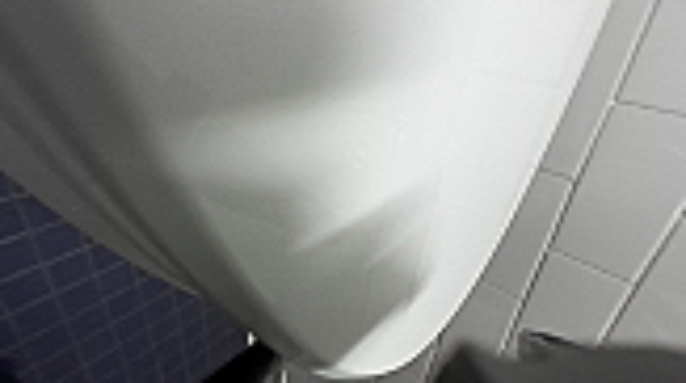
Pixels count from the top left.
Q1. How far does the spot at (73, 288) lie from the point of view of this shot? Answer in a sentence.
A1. In this image, the depth of the spot at (73, 288) is roughly 50.8 centimetres.

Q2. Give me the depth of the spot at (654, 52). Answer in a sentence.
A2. The z-distance from the camera to the spot at (654, 52) is 30.9 centimetres.

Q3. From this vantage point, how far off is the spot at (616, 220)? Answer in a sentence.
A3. The spot at (616, 220) has a depth from the camera of 35.6 centimetres.

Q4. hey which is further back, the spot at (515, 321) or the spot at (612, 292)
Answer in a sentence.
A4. Of the spot at (515, 321) and the spot at (612, 292), the one with the larger depth is the spot at (515, 321).

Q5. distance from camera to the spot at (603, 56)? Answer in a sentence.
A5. From the viewpoint of this photo, the spot at (603, 56) is 32.6 centimetres away.

